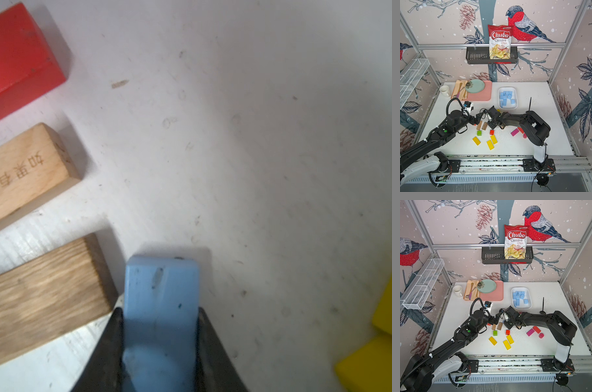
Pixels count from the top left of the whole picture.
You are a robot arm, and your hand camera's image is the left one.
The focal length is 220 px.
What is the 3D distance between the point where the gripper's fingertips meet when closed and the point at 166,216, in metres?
0.042

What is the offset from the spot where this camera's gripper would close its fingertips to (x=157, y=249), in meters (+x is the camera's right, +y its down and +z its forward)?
(-0.002, -0.027, 0.004)

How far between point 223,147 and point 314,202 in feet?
0.156

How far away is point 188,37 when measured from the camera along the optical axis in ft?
0.342

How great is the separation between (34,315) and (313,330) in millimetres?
118

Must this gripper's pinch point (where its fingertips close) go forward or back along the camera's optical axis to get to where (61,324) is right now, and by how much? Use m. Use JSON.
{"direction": "back", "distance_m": 0.018}

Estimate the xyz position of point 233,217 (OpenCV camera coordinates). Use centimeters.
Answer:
(1.6, 0.9, 10.5)

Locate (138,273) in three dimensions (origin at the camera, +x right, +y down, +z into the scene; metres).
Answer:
(-0.023, 0.028, 0.083)

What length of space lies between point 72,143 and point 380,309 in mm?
153

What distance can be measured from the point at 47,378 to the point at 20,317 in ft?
0.113

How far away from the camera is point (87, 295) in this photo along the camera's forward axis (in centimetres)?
7.9

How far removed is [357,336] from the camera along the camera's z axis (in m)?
0.112

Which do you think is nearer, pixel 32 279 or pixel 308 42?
pixel 32 279

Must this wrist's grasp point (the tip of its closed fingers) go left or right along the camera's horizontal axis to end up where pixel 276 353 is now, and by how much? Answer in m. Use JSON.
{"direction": "right", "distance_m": 0.050}

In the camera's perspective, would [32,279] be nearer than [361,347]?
Yes

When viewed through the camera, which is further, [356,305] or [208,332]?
[356,305]

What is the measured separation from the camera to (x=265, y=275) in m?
0.106

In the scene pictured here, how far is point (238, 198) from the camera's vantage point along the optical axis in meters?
0.105

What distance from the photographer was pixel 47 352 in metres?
0.088

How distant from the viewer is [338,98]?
116mm

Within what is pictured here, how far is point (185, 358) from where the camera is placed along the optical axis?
0.083 m

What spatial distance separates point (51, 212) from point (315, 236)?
0.395 feet

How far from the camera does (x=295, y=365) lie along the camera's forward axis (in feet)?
0.349

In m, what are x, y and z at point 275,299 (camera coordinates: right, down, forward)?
(0.034, 0.043, 0.106)
